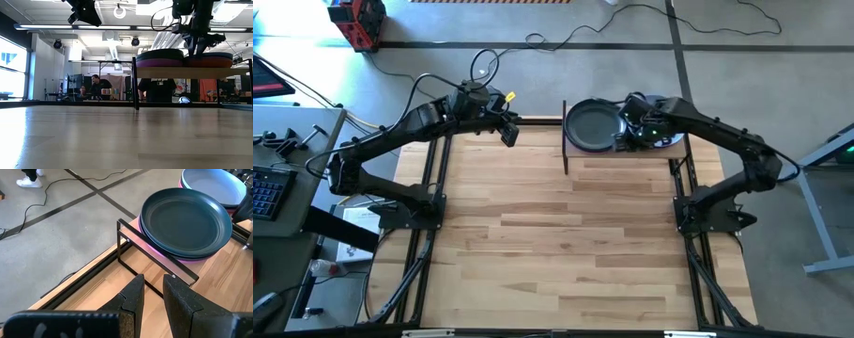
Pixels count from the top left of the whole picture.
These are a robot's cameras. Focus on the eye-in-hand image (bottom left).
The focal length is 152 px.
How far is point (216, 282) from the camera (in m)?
0.49
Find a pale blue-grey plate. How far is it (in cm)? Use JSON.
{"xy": [213, 185], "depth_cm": 46.0}
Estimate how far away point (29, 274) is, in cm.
127.8
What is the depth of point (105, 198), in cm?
202.0
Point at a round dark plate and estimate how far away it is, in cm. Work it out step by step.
Location: (185, 221)
Opposite edges: (146, 199), (224, 244)
Size in pixels = √((224 − 146)² + (244 − 199)²) = 90 px
Actual size ≈ 19.4 cm
Depth = focal length × actual size / size in pixels = 152 × 19.4 / 90 = 32.8 cm
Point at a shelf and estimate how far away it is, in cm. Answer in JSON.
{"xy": [155, 254], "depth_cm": 32.8}
